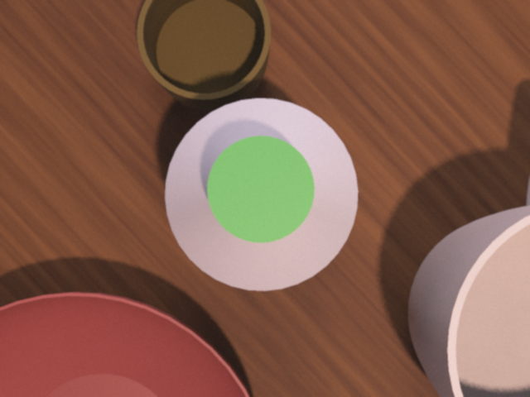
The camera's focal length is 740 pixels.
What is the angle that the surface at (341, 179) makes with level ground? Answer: Approximately 54°.
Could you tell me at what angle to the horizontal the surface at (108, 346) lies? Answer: Approximately 34°.
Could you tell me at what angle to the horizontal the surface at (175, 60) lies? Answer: Approximately 0°.
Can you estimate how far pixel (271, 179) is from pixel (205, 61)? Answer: Approximately 14cm.
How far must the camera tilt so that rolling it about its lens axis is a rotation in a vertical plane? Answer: Approximately 88°.
